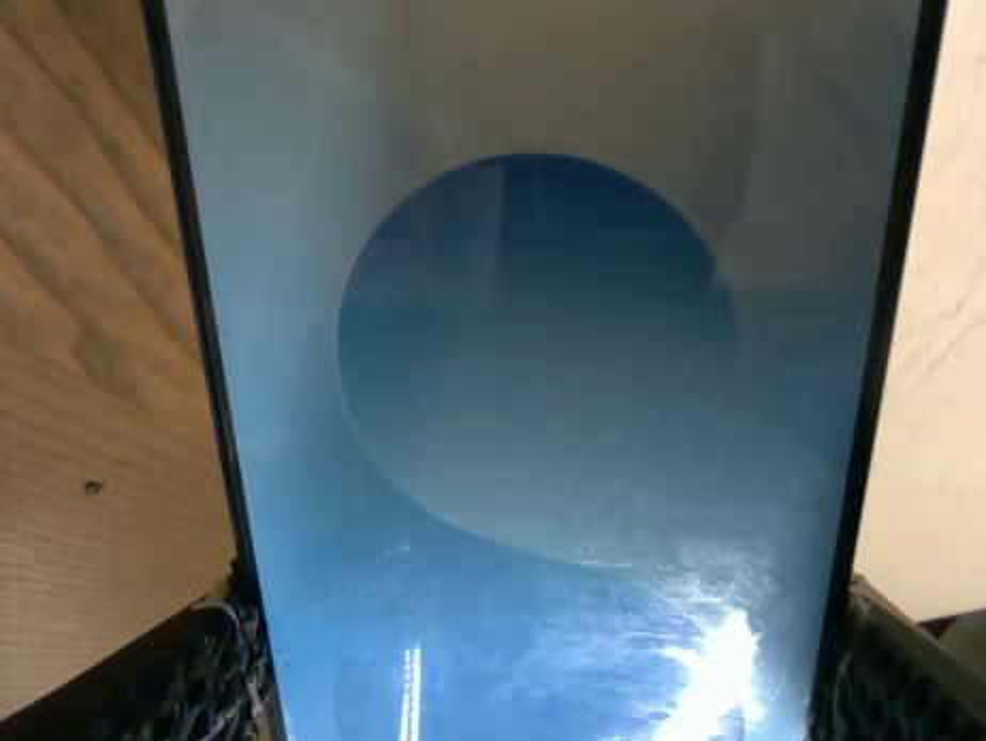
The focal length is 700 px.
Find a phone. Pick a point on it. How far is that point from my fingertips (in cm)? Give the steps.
Where the fingertips would meet: at (545, 631), depth ≈ 9.5 cm
Phone: at (543, 206), depth ≈ 7.4 cm
Forward = object depth − fingertip depth = 7.4 − 9.5 = -2.1 cm
Right of the fingertips ≈ 0.0 cm
Down from the fingertips ≈ -5.3 cm
Straight-line distance = √(forward² + right² + down²) = √((-2.1)² + 0.0² + (-5.3)²) = 5.7 cm
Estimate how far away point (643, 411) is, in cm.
8.1
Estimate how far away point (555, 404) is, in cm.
8.1
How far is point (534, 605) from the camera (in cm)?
8.9
